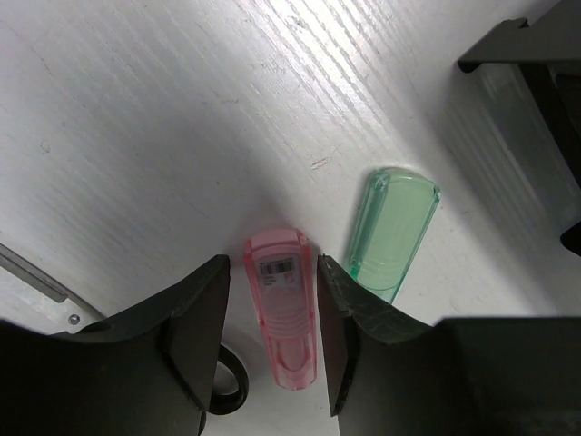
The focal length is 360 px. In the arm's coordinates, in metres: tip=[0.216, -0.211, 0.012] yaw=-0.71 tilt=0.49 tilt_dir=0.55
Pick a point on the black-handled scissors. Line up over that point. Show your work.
Black-handled scissors: at (227, 386)
Spot straight below the gripper: (270, 261)
Error right in the image: about -0.023 m
Error up in the image: about -0.075 m
Image right, in the arm's axes = (cos(yaw), sin(yaw)) = (cos(-0.71), sin(-0.71)) = (0.758, -0.652)
Image up, in the arm's axes = (-sin(yaw), cos(yaw)) = (0.652, 0.758)
Move = error right * image right + error up * image up = -0.023 * (0.758, -0.652) + (-0.075) * (0.652, 0.758) = (-0.066, -0.042) m
Goal = tip + move = (0.216, -0.211) + (-0.066, -0.042) = (0.150, -0.253) m
Distance to move = sqrt((-0.066)^2 + (-0.042)^2) = 0.078 m
Lined up before moving (within 0.02 m)? 0.078 >= 0.02, so no
